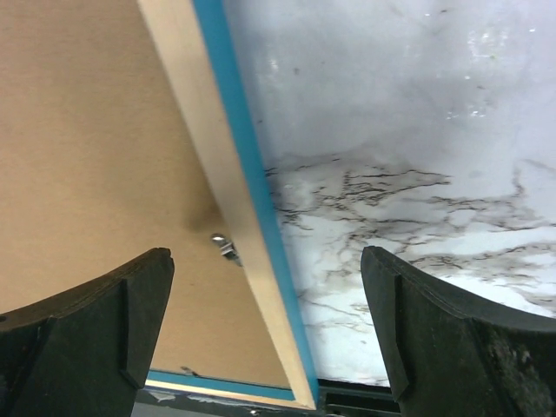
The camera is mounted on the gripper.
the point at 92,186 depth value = 160 millimeters.
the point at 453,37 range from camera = 97 millimeters.
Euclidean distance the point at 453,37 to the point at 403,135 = 34 millimeters.
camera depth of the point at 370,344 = 227 millimeters.
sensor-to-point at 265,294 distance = 172 millimeters.
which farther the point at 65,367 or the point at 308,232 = The point at 308,232.
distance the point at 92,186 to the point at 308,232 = 105 millimeters.
